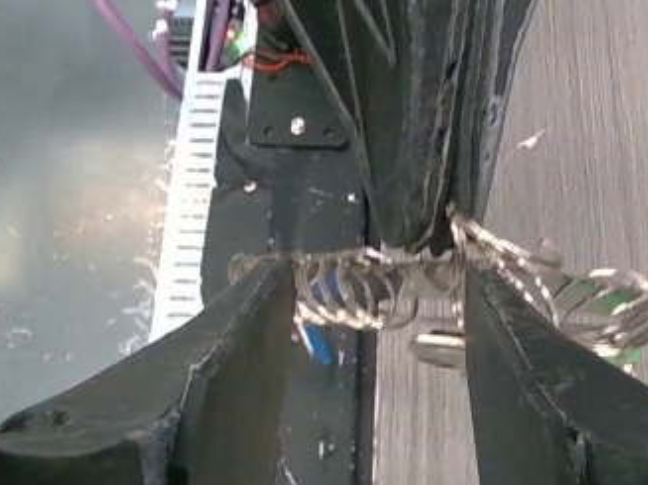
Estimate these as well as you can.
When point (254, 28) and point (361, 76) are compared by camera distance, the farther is point (254, 28).
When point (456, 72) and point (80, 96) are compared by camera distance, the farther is point (80, 96).
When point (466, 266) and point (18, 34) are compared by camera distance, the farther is point (18, 34).
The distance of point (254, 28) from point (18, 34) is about 6.7 inches.
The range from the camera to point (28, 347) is 19.5 inches.
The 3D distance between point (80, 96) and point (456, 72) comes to 17.8 inches.
